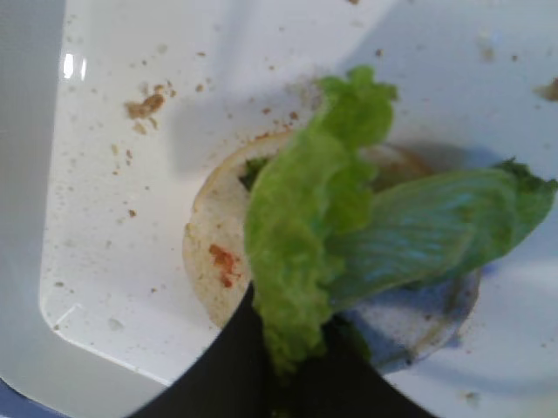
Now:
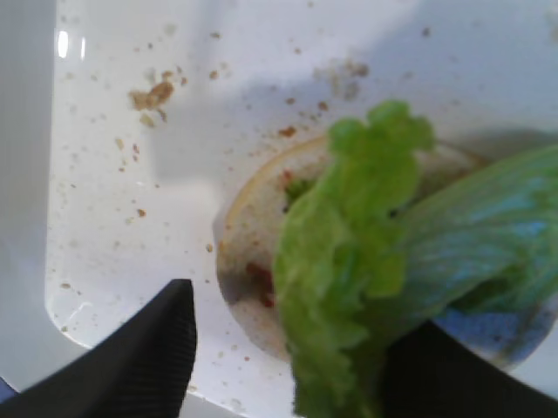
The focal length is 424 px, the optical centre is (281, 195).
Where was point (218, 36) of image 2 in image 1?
[204, 54]
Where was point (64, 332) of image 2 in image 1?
[56, 330]
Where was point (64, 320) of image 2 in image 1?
[56, 319]
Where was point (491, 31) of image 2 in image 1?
[432, 52]
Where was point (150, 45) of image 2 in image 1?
[144, 62]
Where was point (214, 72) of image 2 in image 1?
[200, 86]
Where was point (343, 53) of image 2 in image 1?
[310, 70]
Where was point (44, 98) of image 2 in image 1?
[48, 108]
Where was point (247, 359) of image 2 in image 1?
hidden
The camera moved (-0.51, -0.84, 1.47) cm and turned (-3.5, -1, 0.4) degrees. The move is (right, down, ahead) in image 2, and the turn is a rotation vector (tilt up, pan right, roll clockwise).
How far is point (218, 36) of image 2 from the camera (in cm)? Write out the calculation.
In image 1: (204, 54)
Lens distortion: small
Without the rotation = (204, 54) rotated by (3.5, 1, -0.4) degrees = (209, 26)
Parallax in y = 26 − 36 = -10 px
Pixels from centre = 26 − 195 = -169 px
Depth = (focal length × move down − pixels from centre × move ahead) / parallax = (424 × (-0.84) − (-169) × 1.47) / (-10) = (-356.16 − (-248.43)) / (-10) = -107.73 / (-10) = 10.8 cm
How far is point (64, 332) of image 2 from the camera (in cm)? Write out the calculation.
In image 1: (56, 330)
Lens distortion: small
Without the rotation = (56, 330) rotated by (3.5, 1, -0.4) degrees = (70, 302)
Parallax in y = 302 − 332 = -30 px
Pixels from centre = 302 − 195 = 107 px
Depth = (focal length × move down − pixels from centre × move ahead) / parallax = (424 × (-0.84) − 107 × 1.47) / (-30) = (-356.16 − 157.29) / (-30) = -513.45 / (-30) = 17.1 cm
